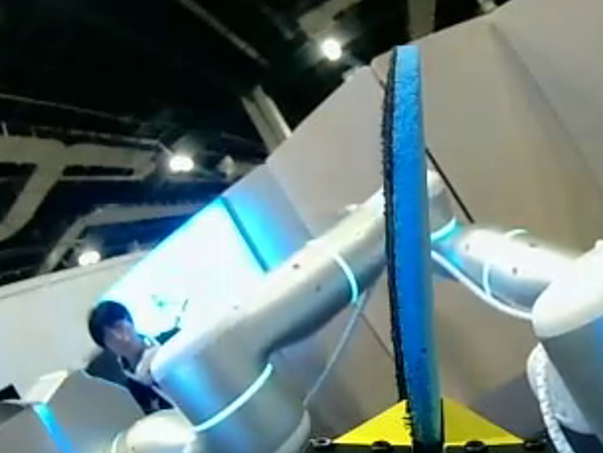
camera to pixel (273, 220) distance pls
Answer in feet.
7
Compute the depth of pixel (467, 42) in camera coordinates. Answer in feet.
6
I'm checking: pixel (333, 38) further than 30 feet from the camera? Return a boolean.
False
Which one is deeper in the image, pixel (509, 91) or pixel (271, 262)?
pixel (271, 262)
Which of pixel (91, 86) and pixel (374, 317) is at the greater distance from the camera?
pixel (91, 86)
